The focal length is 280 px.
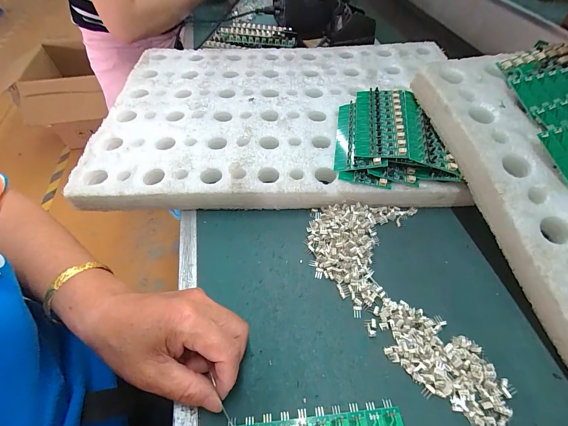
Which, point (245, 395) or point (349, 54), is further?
point (349, 54)

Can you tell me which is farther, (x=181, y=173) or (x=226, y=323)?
(x=181, y=173)

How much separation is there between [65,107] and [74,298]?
149.5 centimetres

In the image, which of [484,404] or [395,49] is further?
[395,49]

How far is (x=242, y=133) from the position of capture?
38.5 centimetres

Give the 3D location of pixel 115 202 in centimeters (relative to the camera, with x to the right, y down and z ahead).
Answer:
(-20.1, -1.2, 33.1)

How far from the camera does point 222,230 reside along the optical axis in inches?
13.11

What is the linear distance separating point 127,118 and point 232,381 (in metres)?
0.39

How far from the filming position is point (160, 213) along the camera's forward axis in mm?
1197

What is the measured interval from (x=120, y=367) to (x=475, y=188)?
1.184ft

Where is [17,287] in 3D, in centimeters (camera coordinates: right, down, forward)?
(-20.9, 5.8, 21.7)

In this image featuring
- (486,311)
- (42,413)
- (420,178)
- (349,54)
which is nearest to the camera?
(42,413)

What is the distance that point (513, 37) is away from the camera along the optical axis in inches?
24.24

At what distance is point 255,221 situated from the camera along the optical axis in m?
0.34

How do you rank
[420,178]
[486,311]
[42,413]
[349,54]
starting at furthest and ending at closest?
[349,54] → [420,178] → [486,311] → [42,413]

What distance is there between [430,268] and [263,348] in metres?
0.20

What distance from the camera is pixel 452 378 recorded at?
0.763 ft

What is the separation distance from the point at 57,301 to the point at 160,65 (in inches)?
17.19

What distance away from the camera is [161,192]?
32.2 centimetres

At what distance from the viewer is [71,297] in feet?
0.72

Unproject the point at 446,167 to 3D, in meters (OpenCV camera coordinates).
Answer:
(0.186, -0.052, 0.318)

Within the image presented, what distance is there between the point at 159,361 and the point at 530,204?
0.35 m

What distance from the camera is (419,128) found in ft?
1.14
